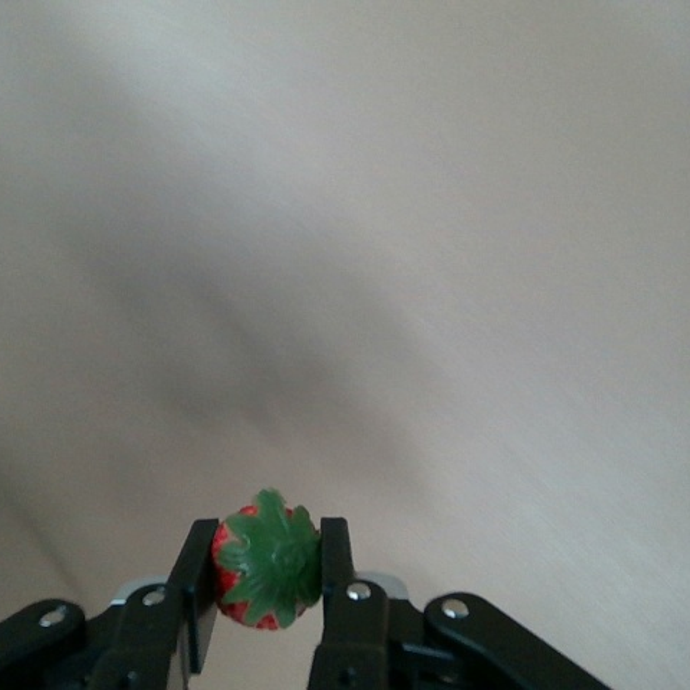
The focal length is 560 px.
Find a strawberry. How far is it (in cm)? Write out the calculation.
Pixel: (266, 545)
Edges: (265, 489), (265, 628)
Span in the image = 628 − 489 = 139 px
Actual span ≈ 3.5 cm
Depth = focal length × actual span / span in the image = 560 × 3.5 / 139 = 14.1 cm
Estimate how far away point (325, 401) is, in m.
0.247
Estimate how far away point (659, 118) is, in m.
0.229
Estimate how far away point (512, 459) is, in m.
0.232
